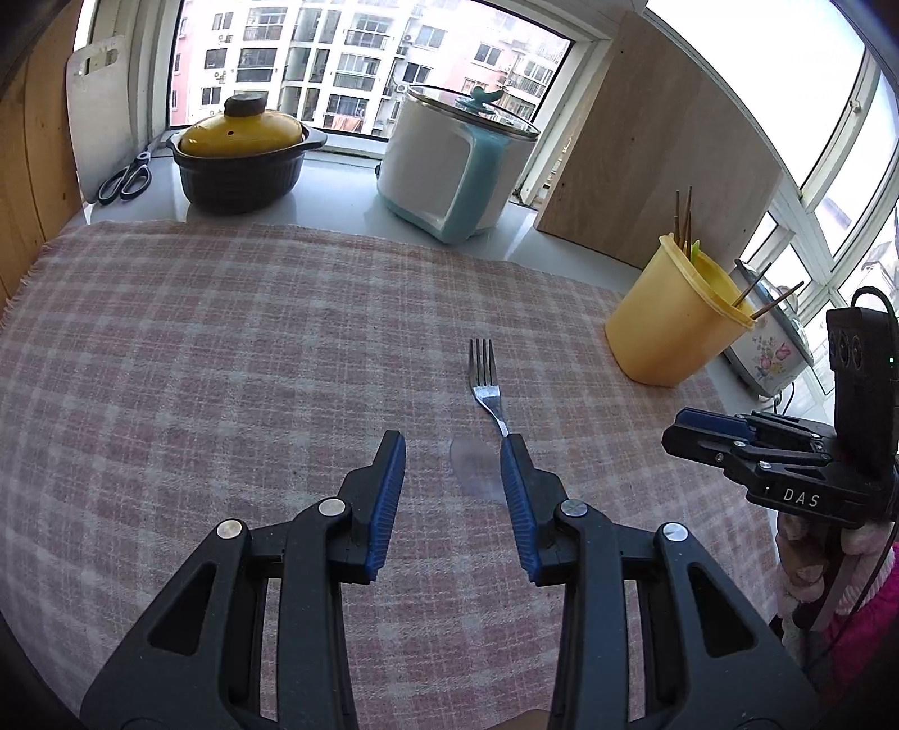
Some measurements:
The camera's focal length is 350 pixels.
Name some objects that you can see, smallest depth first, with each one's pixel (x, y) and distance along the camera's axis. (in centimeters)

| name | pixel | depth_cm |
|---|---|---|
| yellow plastic container | [679, 315] | 27.4 |
| silver fork | [482, 376] | 27.5 |
| black pot | [248, 183] | 27.5 |
| white electric pot | [450, 165] | 31.1 |
| wooden board | [657, 125] | 37.9 |

